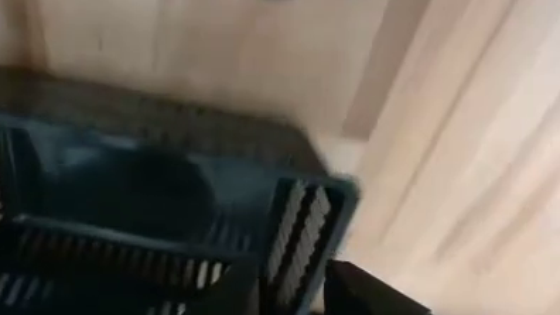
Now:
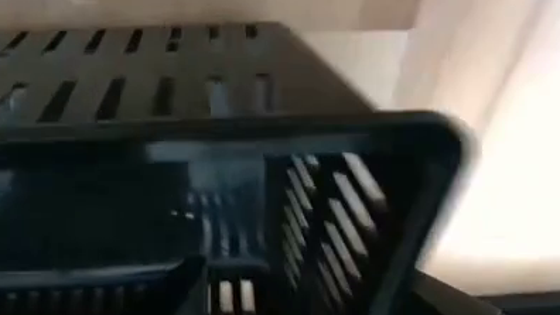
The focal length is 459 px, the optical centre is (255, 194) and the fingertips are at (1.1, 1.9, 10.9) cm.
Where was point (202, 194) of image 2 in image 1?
[219, 206]
